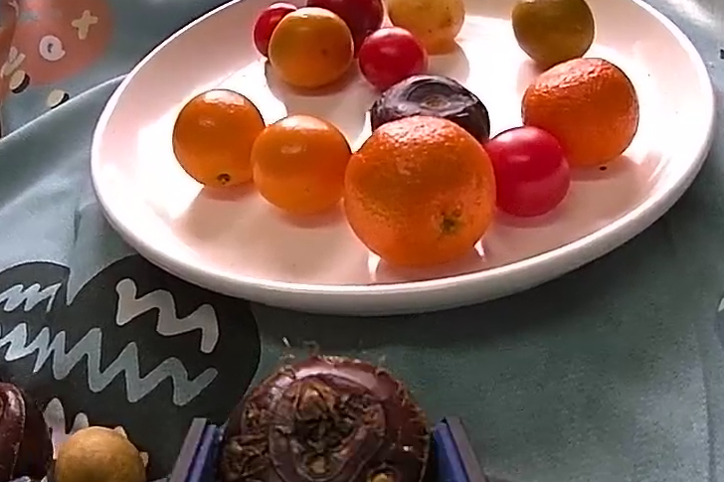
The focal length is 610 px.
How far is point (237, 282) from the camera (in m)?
0.163
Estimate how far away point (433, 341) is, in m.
0.174
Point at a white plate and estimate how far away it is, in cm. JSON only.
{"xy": [231, 243], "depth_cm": 21.6}
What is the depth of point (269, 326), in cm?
19.6
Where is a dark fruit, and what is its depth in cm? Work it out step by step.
Pixel: (325, 449)
Edges: (220, 461), (427, 461)
Size in the image = 427 - 220 = 207 px
Actual size ≈ 3.9 cm
Distance from the camera = focal length × actual size / size in the image = 610 × 3.9 / 207 = 11.5 cm
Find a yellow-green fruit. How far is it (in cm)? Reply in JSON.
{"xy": [98, 463], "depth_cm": 15.3}
